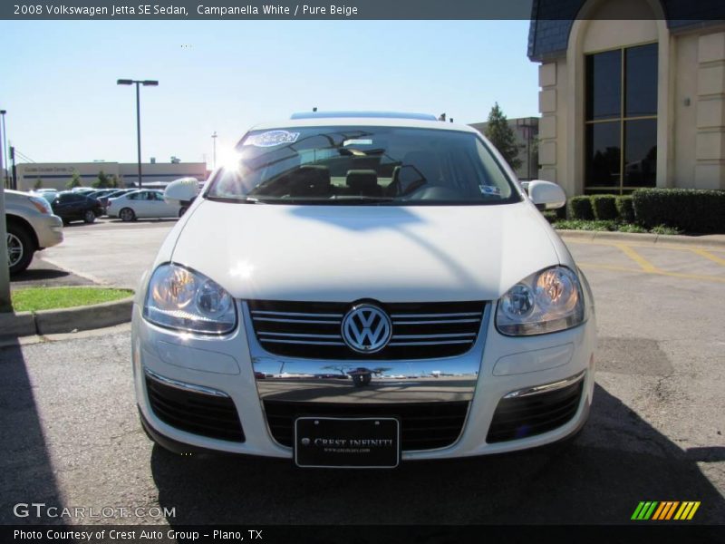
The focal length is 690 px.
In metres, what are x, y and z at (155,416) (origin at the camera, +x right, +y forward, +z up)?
(-0.80, 2.66, -0.56)

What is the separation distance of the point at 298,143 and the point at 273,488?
6.87 ft

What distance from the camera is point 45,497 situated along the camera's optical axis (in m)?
2.79

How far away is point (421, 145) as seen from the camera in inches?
163

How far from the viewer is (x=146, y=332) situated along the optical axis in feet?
8.77

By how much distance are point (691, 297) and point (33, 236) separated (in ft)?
26.3

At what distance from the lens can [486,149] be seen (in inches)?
163

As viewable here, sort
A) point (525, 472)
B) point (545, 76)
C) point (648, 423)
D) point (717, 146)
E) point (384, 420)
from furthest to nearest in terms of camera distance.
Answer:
point (545, 76) > point (717, 146) > point (648, 423) > point (525, 472) > point (384, 420)

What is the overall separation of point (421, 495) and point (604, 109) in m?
15.2

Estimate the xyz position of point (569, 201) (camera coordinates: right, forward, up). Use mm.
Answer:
(4761, 15828, 1615)

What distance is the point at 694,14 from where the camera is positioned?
13.6 meters

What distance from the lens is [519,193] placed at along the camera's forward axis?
12.2 ft

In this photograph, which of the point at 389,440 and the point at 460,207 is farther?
the point at 460,207

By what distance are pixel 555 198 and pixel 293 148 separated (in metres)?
1.63

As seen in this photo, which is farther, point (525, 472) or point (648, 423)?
point (648, 423)

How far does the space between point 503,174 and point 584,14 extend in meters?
13.7

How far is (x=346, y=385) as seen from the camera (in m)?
2.40

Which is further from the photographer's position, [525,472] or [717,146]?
[717,146]

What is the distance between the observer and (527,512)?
8.73 feet

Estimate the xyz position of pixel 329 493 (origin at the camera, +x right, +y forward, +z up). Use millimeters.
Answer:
(-136, 2820, -908)

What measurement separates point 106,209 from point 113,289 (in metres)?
25.1

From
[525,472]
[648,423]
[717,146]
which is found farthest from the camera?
[717,146]

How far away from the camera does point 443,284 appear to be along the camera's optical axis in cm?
256
